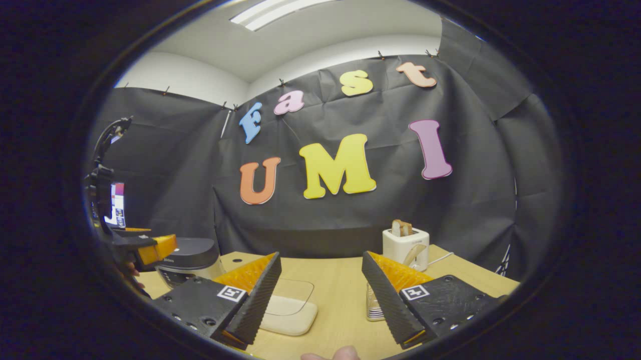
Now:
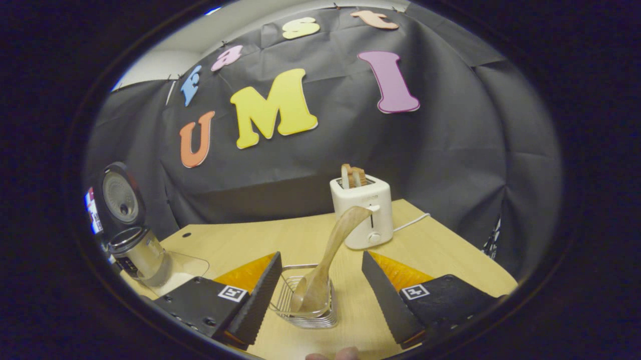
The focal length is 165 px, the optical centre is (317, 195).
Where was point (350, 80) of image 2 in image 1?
[402, 149]
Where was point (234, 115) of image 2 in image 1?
[302, 167]
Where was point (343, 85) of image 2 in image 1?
[397, 154]
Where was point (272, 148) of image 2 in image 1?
[335, 201]
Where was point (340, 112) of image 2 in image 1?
[394, 178]
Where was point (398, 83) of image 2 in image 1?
[437, 151]
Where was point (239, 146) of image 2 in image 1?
[306, 196]
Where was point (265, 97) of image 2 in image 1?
[333, 157]
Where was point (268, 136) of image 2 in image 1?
[334, 192]
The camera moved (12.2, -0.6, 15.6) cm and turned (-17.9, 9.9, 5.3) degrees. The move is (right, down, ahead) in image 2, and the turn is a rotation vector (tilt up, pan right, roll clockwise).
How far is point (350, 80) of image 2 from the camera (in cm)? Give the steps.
In image 1: (402, 149)
Lens distortion: too large to triangulate
Depth ≈ 41.9 cm
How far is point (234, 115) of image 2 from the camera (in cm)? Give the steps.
In image 1: (302, 167)
Lens distortion: too large to triangulate
Depth ≈ 57.3 cm
